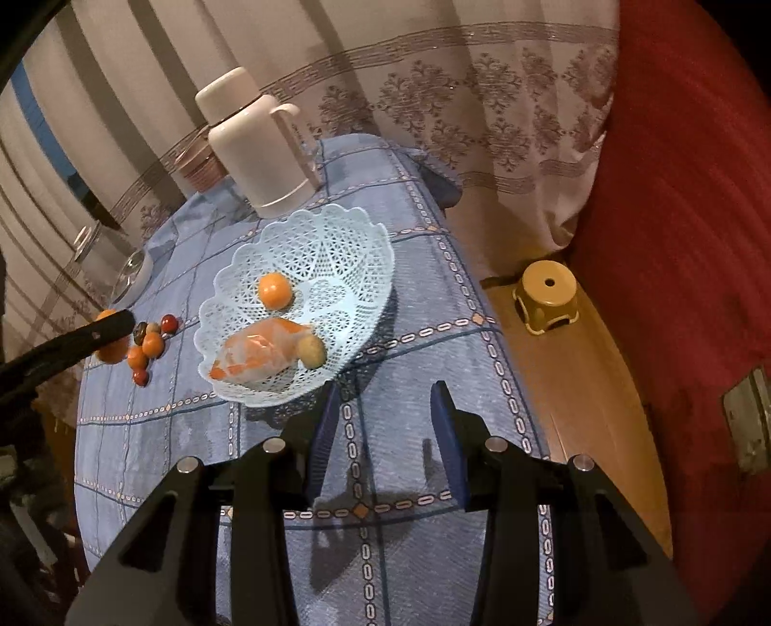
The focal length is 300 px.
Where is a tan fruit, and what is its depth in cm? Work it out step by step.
Position in the image: (311, 352)
Opposite edges: (299, 340), (323, 364)
Apparent size = √((323 - 299)² + (364 - 340)²) = 34 px
Real size ≈ 2.8 cm
Distance = focal length × real size / apparent size = 300 × 2.8 / 34 = 24.7 cm
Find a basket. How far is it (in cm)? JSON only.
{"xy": [338, 231], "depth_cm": 30.7}
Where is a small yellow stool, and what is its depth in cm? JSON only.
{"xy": [547, 294], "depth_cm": 85.0}
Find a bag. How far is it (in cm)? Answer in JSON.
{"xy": [260, 354], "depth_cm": 22.6}
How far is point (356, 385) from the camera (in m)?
0.242
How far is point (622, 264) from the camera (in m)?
0.677
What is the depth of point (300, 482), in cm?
6.8
